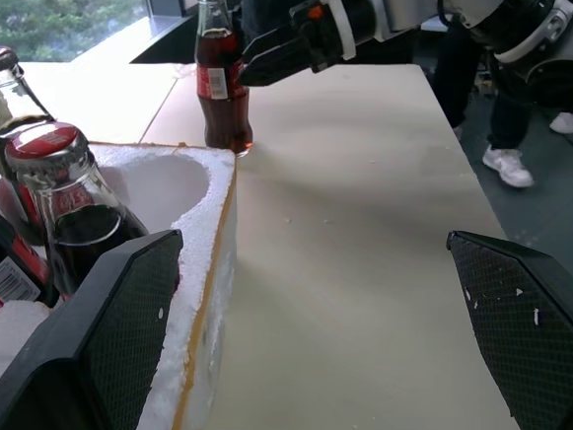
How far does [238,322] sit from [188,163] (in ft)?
0.385

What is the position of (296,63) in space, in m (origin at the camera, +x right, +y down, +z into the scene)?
(0.009, -0.133, 0.342)

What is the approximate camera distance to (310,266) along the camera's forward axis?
1.041ft

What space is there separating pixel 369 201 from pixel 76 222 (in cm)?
27.9

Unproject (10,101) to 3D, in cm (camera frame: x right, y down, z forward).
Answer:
(-15.9, -6.6, 21.9)

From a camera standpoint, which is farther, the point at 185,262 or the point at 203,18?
the point at 203,18

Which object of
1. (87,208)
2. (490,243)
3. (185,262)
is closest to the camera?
(490,243)

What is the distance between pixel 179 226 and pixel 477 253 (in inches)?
6.42

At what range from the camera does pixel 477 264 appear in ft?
0.292

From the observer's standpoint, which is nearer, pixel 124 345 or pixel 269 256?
pixel 124 345

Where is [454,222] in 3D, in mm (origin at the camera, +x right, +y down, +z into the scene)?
(154, 7, 360)

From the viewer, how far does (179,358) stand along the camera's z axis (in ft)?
0.527

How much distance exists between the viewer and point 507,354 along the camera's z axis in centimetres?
7.7

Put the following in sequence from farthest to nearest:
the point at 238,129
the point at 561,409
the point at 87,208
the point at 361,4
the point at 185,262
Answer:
1. the point at 238,129
2. the point at 361,4
3. the point at 185,262
4. the point at 87,208
5. the point at 561,409

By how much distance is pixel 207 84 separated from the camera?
1.278ft

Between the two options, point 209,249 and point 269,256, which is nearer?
point 209,249

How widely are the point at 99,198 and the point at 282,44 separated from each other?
245mm

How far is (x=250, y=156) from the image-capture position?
1.443 feet

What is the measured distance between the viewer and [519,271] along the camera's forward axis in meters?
0.073

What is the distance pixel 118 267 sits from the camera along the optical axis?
0.072m

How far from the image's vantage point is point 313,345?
266 mm

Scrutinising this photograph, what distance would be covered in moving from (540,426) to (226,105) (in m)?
0.381

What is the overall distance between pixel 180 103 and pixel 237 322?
36.3cm
